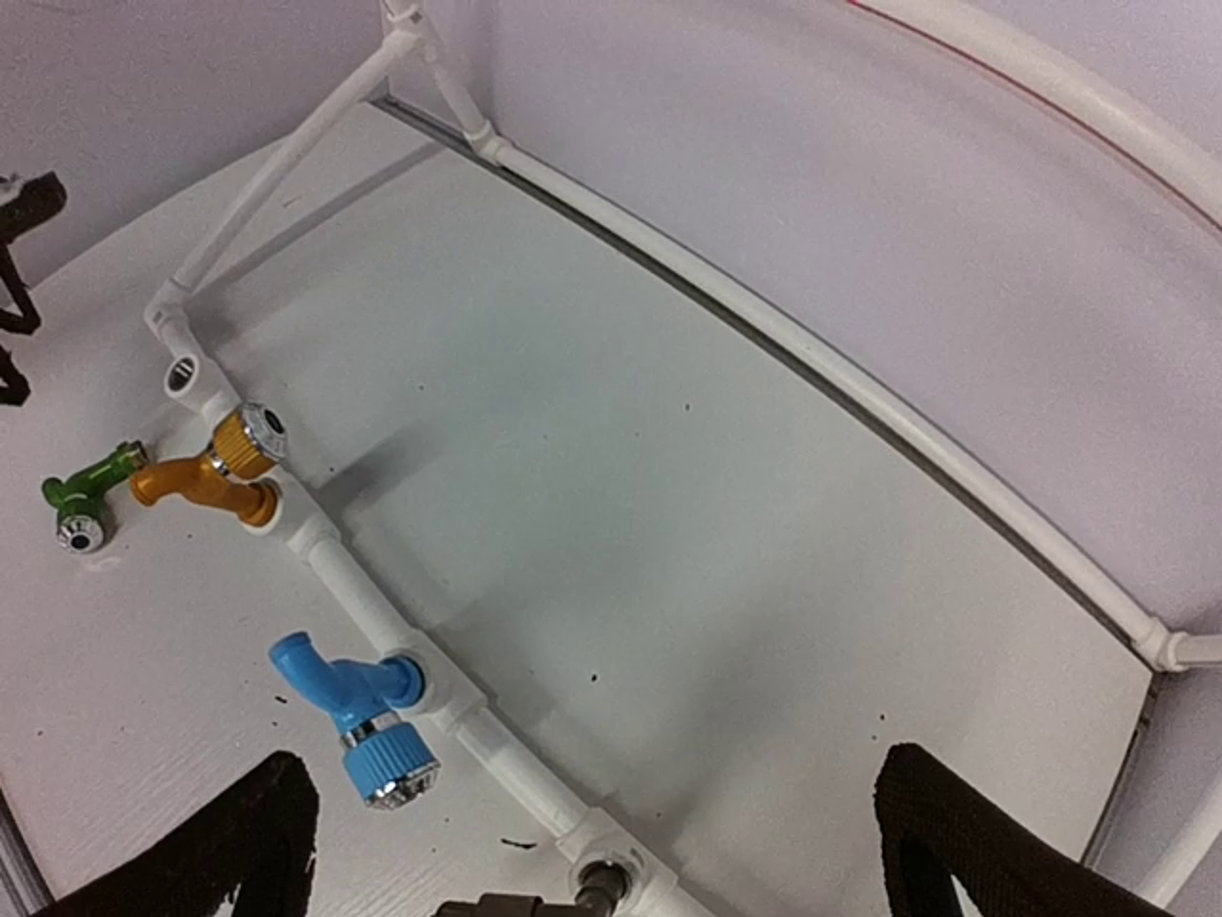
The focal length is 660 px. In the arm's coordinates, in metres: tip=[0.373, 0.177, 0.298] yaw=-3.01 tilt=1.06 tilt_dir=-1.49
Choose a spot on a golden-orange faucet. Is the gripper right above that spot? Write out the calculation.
Golden-orange faucet: at (249, 444)
Where the gripper would land: (553, 837)
Offset right in the picture ≈ -0.167 m
Offset up in the picture ≈ 0.170 m
Picture right, in the arm's axes = (cos(yaw), sin(yaw)) = (cos(-3.01), sin(-3.01)) = (-0.991, -0.131)
Picture up, in the arm's axes = (-sin(yaw), cos(yaw)) = (0.131, -0.991)
Move = offset right × picture right + offset up × picture up = -0.167 × (-0.991, -0.131) + 0.170 × (0.131, -0.991) = (0.188, -0.147) m
Goal = tip + move = (0.373, 0.177) + (0.188, -0.147) = (0.561, 0.030) m
Length of the move = √(0.188² + (-0.147)²) = 0.239 m
Lined up (within 0.02 m)? 0.239 ≥ 0.02, so no
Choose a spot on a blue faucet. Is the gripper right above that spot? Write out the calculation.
Blue faucet: at (392, 765)
Where the gripper would land: (553, 837)
Offset right in the picture ≈ -0.072 m
Offset up in the picture ≈ 0.024 m
Picture right, in the arm's axes = (cos(yaw), sin(yaw)) = (cos(-3.01), sin(-3.01)) = (-0.991, -0.131)
Picture up, in the arm's axes = (-sin(yaw), cos(yaw)) = (0.131, -0.991)
Move = offset right × picture right + offset up × picture up = -0.072 × (-0.991, -0.131) + 0.024 × (0.131, -0.991) = (0.074, -0.014) m
Goal = tip + move = (0.373, 0.177) + (0.074, -0.014) = (0.447, 0.163) m
Length of the move = √(0.074² + (-0.014)²) = 0.075 m
Lined up (within 0.02 m)? 0.075 ≥ 0.02, so no
